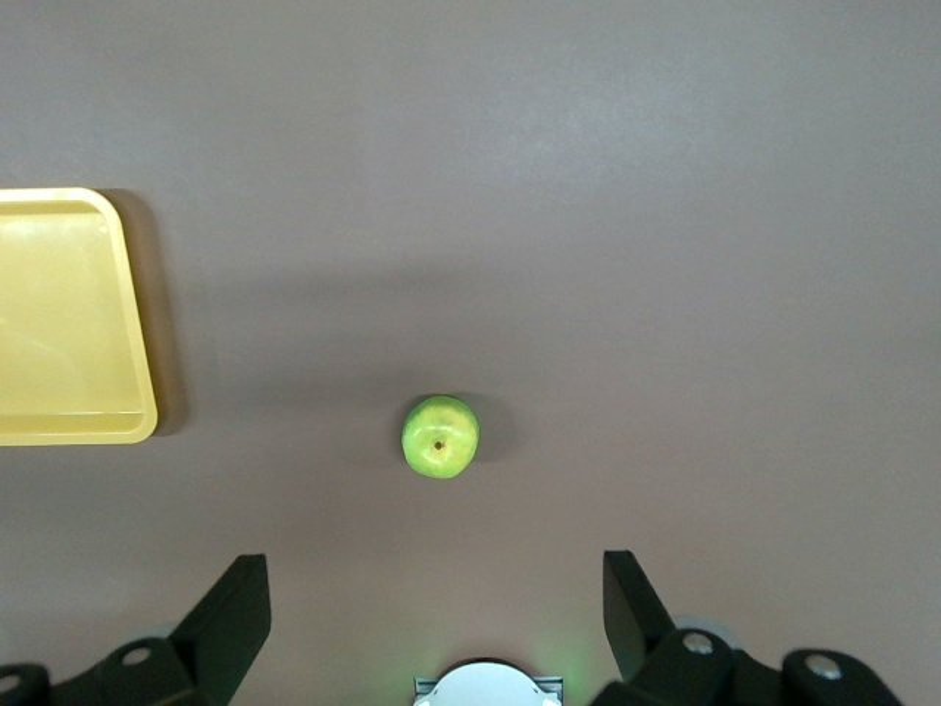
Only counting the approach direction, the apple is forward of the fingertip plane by 383mm.
